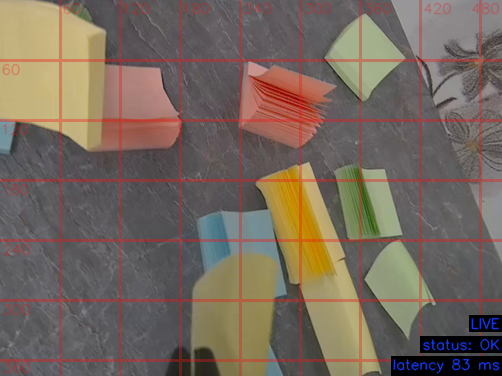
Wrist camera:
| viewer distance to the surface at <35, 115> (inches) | 6.4 |
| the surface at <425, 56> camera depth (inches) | 24.2 |
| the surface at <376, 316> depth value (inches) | 18.2 |
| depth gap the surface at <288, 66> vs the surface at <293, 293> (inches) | 3.6 |
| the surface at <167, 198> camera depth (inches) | 14.0 |
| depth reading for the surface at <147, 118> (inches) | 12.8 |
